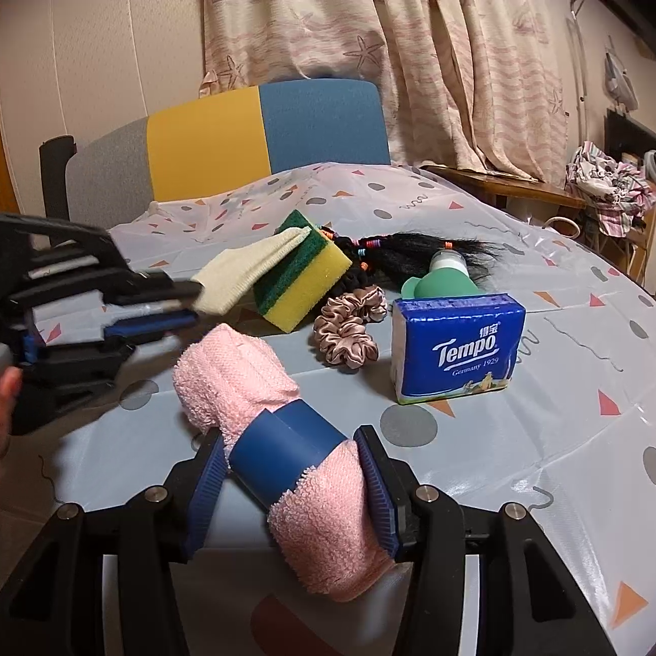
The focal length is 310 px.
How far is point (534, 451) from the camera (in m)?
0.118
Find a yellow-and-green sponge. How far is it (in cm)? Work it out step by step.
Location: (303, 283)
Edges: (257, 311), (324, 235)
Size in the image = √((324 - 257)² + (311 - 235)²) = 101 px
True size ≈ 7.0 cm
Depth = focal length · true size / size in the image = 310 · 7.0 / 101 = 21.5 cm
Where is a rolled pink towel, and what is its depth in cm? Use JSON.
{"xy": [237, 379], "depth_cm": 12.0}
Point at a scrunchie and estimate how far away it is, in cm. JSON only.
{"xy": [348, 328], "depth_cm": 19.8}
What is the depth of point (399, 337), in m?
0.147
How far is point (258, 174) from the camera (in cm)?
82.1
